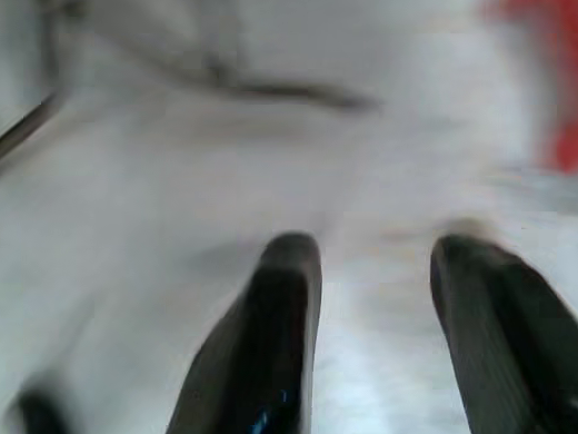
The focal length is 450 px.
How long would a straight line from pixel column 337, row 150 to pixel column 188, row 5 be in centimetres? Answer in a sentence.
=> I get 39.9 cm.
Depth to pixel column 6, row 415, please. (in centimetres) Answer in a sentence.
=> The camera is 64.0 cm from pixel column 6, row 415.
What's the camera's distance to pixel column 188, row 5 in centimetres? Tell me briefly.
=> 84.9 cm.
